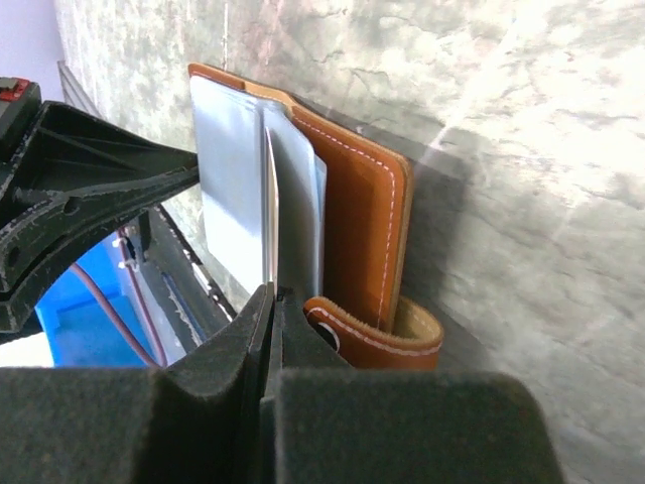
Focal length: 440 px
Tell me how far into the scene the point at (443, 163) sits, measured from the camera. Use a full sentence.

Along the camera's viewing axis, the point at (443, 163) is 111 millimeters out.

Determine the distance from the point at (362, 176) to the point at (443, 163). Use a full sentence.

As the crow flies, the point at (362, 176) to the point at (443, 163) is 21 millimeters.

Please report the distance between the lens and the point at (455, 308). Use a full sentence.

The distance from the camera to the point at (455, 308) comes out to 120 millimeters.

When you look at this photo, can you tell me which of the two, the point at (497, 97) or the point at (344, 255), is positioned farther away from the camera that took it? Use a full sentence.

Out of the point at (497, 97) and the point at (344, 255), the one further from the camera is the point at (344, 255).

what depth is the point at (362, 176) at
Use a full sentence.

From the lens, the point at (362, 176) is about 119 millimeters away.

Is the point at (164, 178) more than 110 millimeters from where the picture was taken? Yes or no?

yes

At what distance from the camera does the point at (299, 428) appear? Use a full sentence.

Measured from the camera, the point at (299, 428) is 30 millimeters away.

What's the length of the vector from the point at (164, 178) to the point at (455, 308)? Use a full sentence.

The estimated distance from the point at (455, 308) to the point at (164, 178) is 154 millimeters.

